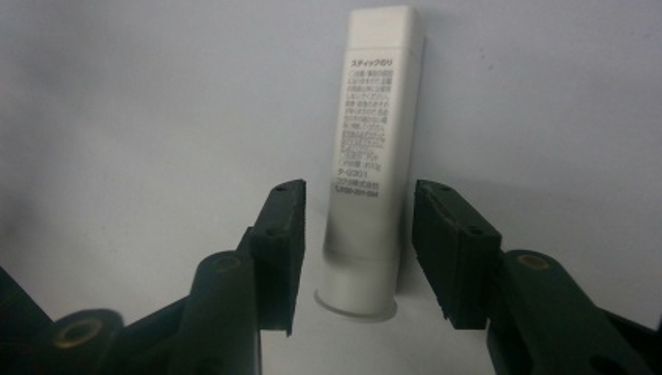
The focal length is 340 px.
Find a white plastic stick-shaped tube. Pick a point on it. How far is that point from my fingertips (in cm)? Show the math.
Where the fingertips would meet: pixel (357, 206), depth ≈ 11.2 cm
White plastic stick-shaped tube: pixel (355, 292), depth ≈ 9.1 cm
Forward = object depth − fingertip depth = 9.1 − 11.2 = -2.1 cm
Right of the fingertips ≈ -0.2 cm
Down from the fingertips ≈ 2.2 cm
Straight-line distance = √(forward² + right² + down²) = √((-2.1)² + (-0.2)² + 2.2²) = 3.0 cm
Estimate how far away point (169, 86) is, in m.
0.160
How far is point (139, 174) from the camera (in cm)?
17.4
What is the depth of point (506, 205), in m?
0.100
